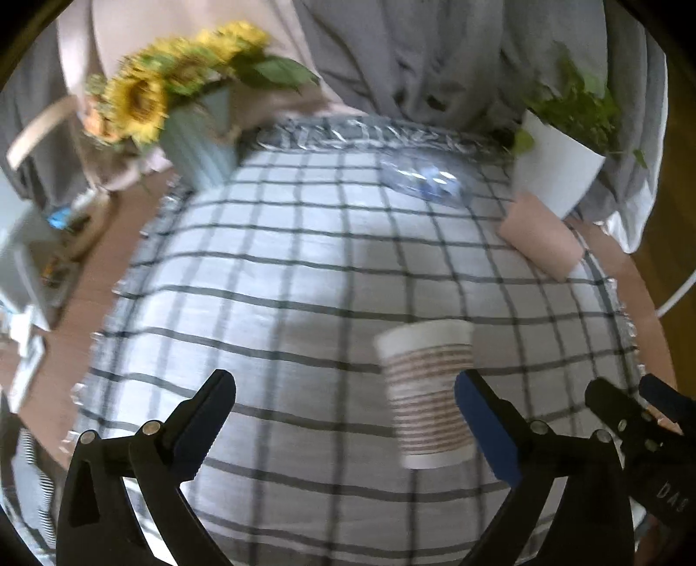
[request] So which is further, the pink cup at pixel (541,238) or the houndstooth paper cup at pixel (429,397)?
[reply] pink cup
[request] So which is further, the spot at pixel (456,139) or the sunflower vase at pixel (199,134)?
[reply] spot at pixel (456,139)
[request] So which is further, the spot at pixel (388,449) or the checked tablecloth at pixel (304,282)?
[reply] checked tablecloth at pixel (304,282)
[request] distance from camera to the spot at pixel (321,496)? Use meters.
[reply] 0.162
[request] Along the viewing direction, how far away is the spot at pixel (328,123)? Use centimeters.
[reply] 41.7
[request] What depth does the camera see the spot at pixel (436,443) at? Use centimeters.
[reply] 14.4
